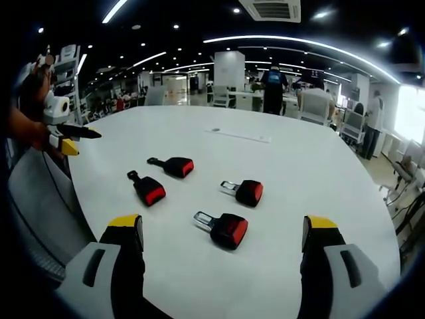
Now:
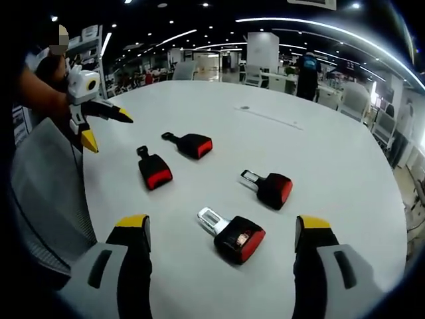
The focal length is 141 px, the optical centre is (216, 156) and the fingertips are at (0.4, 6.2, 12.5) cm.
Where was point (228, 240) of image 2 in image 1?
[221, 231]
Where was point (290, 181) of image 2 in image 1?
[260, 183]
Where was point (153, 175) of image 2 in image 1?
[149, 193]
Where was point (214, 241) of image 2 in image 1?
[210, 234]
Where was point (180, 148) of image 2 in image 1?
[166, 170]
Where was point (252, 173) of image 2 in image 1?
[229, 183]
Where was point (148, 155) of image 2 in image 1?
[139, 178]
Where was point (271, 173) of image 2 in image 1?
[244, 180]
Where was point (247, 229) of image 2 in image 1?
[233, 221]
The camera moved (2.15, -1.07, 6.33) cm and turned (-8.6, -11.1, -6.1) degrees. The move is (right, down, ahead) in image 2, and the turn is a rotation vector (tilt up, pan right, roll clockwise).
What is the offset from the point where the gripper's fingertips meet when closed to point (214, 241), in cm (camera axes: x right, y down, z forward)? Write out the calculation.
Match in image 1: (210, 234)
Lens distortion: large, but it mostly cancels out here
Corrected for the turn = (210, 234) rotated by (8.6, 11.1, 6.1) degrees = (230, 209)
Disparity in y = 209 - 241 = -32 px
Pixels from centre = 209 - 156 = 53 px
Depth = (focal length * move down - pixels from centre * move ahead) / disparity = (141 * (-1.07) - 53 * 6.33) / (-32) = (-150.87 - 335.49) / (-32) = -486.36 / (-32) = 15.2 cm
Right of the camera ~ -0.3 cm
Down from the camera ~ 10.6 cm
From the fingertips = (right, down, depth) - fingertips = (-0.3, 10.6, 15.2) - (0.4, 6.2, 12.5) = (-0.7, 4.4, 2.7) cm
Between the fingers? no
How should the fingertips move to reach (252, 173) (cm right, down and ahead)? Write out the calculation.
Match in image 1: (229, 183)
Lens distortion: small
Corrected for the turn = (229, 183) rotated by (8.6, 11.1, 6.1) degrees = (255, 165)
Disparity in y = 165 - 173 = -8 px, too small to triangulate
Depth ~ 24.9 cm
Right of the camera ~ 6.5 cm
Down from the camera ~ 3.2 cm
From the fingertips = (right, down, depth) - fingertips = (6.5, 3.2, 24.9) - (0.4, 6.2, 12.5) = (6.1, -3.0, 12.4) cm
Between the fingers? no
